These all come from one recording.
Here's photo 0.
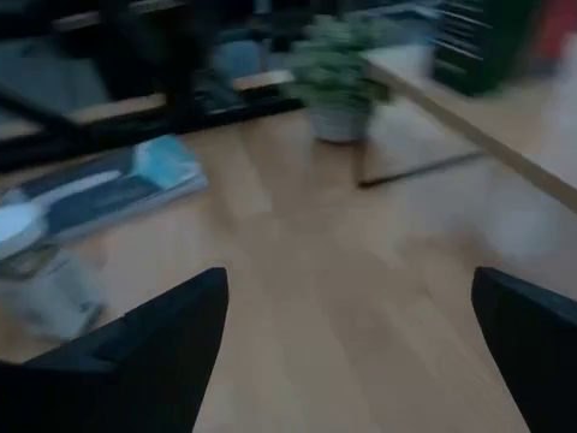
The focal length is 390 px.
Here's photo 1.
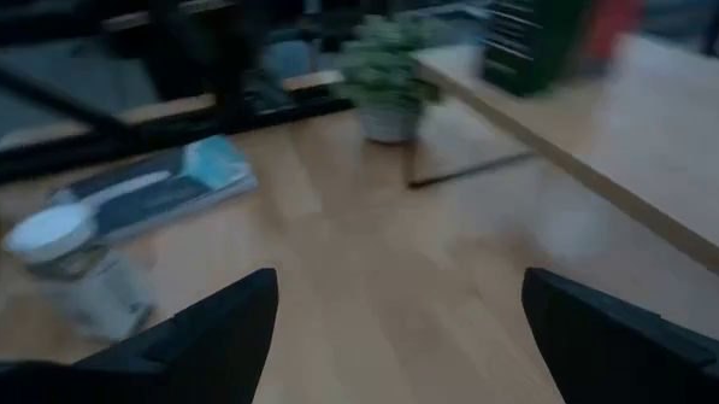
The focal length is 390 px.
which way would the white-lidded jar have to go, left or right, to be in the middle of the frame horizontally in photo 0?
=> Right.
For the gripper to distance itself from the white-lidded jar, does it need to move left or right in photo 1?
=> Right.
